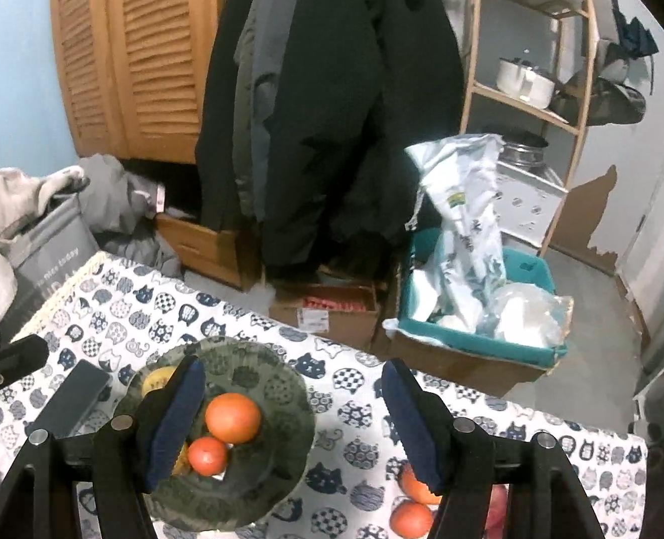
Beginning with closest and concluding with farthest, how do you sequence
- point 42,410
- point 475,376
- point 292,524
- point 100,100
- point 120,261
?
point 292,524
point 42,410
point 120,261
point 475,376
point 100,100

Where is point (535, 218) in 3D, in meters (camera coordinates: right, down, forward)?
(0.489, -0.126, 0.616)

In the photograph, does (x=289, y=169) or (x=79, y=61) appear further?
(x=79, y=61)

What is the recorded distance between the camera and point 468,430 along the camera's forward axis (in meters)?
0.072

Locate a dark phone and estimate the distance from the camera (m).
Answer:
(69, 403), 0.288 m

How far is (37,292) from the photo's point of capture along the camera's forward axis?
40.4cm

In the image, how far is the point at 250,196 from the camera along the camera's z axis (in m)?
0.597

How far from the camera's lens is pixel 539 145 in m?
0.632

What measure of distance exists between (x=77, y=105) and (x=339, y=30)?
0.946m

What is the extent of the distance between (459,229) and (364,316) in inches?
13.60

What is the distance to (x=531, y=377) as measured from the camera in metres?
0.516

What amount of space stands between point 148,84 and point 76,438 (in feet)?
2.747

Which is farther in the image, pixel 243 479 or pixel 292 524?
pixel 243 479

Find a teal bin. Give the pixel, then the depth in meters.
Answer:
[481,330], 0.522 meters

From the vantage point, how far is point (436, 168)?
0.449 m

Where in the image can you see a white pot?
(523, 80)

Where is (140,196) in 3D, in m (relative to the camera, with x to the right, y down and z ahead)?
(-0.550, -0.222, 0.762)

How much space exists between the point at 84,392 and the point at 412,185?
0.629 meters

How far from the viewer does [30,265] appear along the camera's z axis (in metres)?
0.382

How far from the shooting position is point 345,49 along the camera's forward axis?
404 millimetres
